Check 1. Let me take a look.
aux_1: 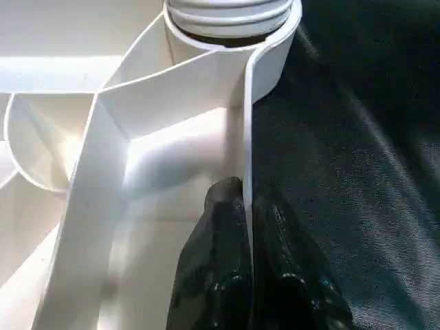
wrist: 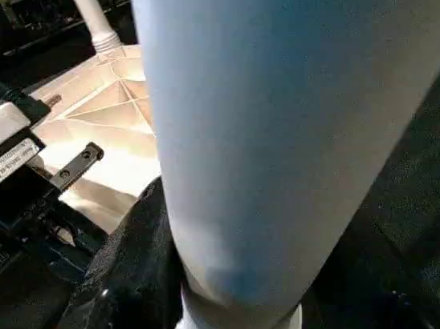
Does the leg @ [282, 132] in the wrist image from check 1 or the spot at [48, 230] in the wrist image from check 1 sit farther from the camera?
The spot at [48, 230] in the wrist image from check 1
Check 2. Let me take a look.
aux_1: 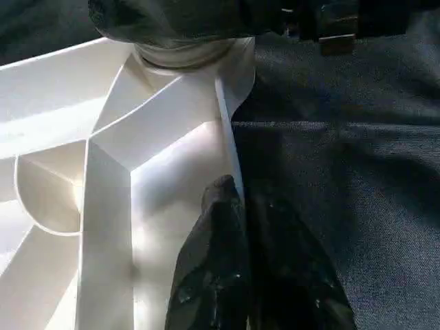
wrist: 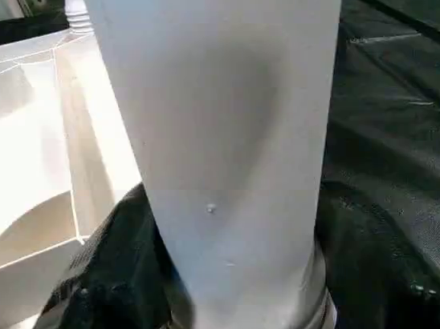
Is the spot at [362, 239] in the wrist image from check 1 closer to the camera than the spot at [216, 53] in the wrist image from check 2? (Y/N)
N
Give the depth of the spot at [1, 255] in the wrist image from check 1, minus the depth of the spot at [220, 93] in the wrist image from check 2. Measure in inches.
6.6 in
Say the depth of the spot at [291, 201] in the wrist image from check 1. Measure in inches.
About 2.2 in
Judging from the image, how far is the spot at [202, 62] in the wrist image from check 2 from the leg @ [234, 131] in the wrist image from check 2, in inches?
About 0.5 in
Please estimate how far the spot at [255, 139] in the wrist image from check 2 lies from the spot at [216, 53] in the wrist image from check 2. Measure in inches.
About 0.6 in
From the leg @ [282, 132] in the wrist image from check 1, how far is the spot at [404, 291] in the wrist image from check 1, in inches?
About 1.7 in
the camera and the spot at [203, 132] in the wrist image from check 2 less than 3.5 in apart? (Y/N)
Y
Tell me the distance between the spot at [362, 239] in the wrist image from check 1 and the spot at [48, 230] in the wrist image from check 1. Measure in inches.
About 8.2 in
